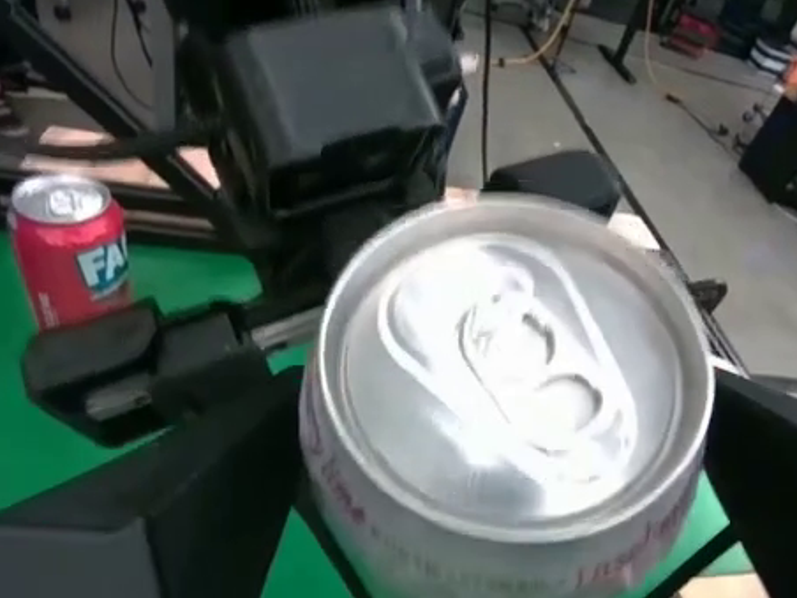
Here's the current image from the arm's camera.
Operator: Is the can at (x=64, y=214) positioned to the left or right of the gripper in this frame?
Robot: left
Operator: Tell me how much farther the gripper must advance to line up with the can at (x=64, y=214). (Unit: centimeters) Roughly is fine.
Robot: 26 cm.
